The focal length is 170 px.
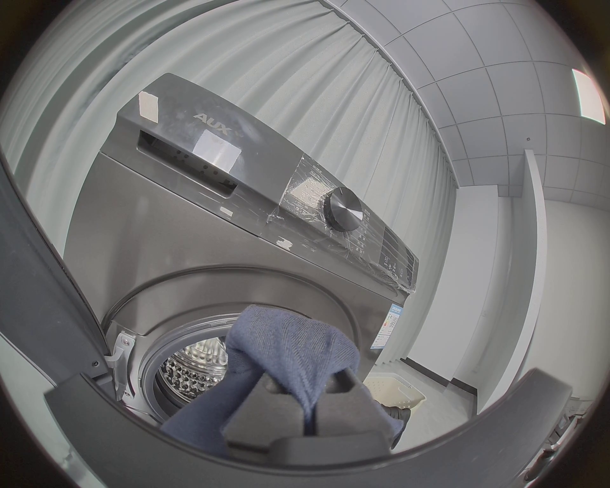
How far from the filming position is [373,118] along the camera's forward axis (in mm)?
1008

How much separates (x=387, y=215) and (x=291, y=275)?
3.645 feet

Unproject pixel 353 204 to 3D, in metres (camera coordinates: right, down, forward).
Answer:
(0.065, -0.053, 0.214)

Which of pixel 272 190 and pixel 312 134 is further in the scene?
pixel 312 134

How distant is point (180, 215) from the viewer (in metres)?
0.136

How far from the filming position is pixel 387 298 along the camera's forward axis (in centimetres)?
30.2

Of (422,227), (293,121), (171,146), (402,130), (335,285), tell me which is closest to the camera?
(171,146)

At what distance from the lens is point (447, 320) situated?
155.7 centimetres

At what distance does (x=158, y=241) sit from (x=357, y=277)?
26.2 centimetres

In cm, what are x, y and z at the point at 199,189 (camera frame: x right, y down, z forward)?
(-10.3, -5.3, 14.1)

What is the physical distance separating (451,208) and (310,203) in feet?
9.136

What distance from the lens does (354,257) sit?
0.234 metres

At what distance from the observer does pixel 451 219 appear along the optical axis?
6.353 feet

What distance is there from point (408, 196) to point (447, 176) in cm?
140.8

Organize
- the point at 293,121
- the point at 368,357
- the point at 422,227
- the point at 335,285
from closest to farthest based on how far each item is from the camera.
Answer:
the point at 335,285 → the point at 368,357 → the point at 293,121 → the point at 422,227

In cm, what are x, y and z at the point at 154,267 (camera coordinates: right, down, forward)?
(-15.3, 2.4, 13.0)

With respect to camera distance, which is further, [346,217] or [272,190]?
[346,217]

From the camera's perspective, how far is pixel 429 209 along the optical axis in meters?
1.465

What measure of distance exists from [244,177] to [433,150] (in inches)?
95.20

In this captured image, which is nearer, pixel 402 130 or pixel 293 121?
pixel 293 121

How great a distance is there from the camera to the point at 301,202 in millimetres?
186

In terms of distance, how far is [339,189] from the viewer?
0.673ft

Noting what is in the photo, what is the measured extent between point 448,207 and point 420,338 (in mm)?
1822
